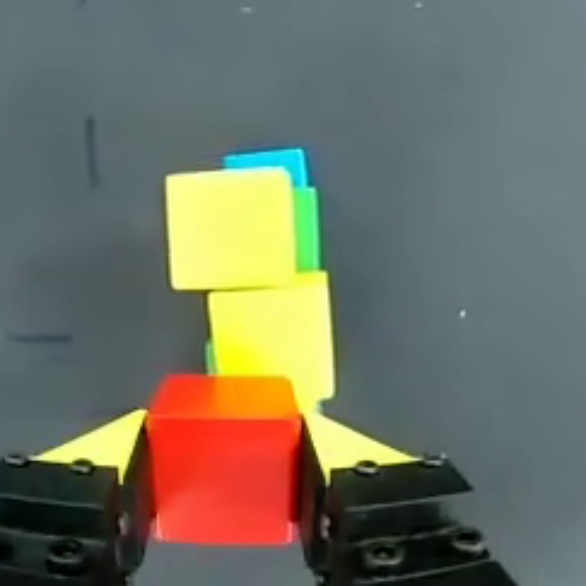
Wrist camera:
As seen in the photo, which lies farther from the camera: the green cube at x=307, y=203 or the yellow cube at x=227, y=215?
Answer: green cube
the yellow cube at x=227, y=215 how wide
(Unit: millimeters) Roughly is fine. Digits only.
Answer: 32
